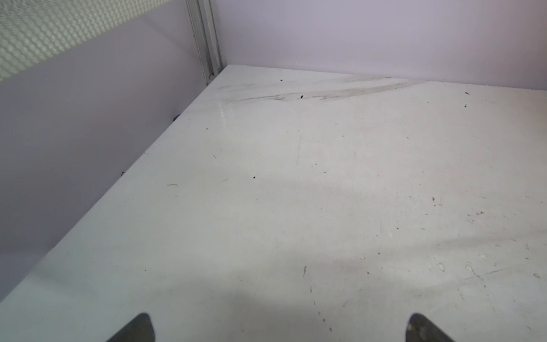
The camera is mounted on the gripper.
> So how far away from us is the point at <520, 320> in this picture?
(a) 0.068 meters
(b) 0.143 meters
(b)
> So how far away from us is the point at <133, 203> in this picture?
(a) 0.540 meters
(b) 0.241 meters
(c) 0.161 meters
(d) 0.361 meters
(b)
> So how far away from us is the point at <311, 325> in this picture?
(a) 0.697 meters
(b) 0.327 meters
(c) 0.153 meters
(c)
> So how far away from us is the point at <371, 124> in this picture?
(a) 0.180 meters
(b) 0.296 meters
(b)
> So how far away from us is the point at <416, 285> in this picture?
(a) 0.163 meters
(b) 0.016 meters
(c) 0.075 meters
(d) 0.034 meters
(a)
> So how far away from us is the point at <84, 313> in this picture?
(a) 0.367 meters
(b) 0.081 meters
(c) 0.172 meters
(c)
